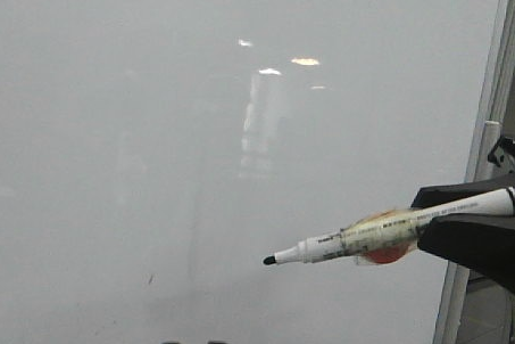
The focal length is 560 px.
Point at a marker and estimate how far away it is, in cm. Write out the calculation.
Location: (391, 229)
Opposite edges: (388, 213), (396, 245)
Size in pixels = √((396 − 388)² + (245 − 213)²) = 33 px
Actual size ≈ 1.8 cm
Distance from the camera = focal length × actual size / size in pixels = 560 × 1.8 / 33 = 30.5 cm
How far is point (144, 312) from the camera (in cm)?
36.4
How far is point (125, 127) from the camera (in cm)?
32.4
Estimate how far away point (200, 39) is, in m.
0.349
